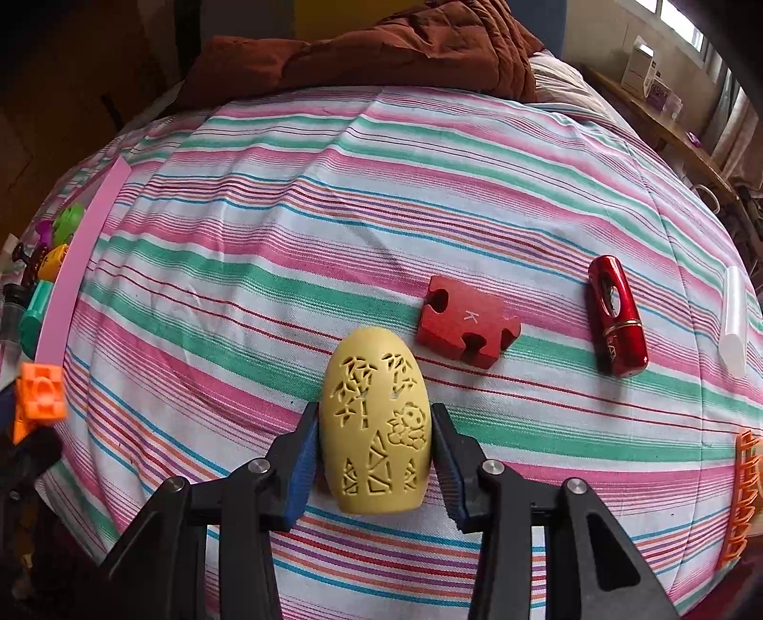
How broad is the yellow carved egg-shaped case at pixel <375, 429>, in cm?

4.0 cm

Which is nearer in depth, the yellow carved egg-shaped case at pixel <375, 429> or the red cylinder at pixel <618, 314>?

the yellow carved egg-shaped case

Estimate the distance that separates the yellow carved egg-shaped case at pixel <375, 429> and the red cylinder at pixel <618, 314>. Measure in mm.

139 mm

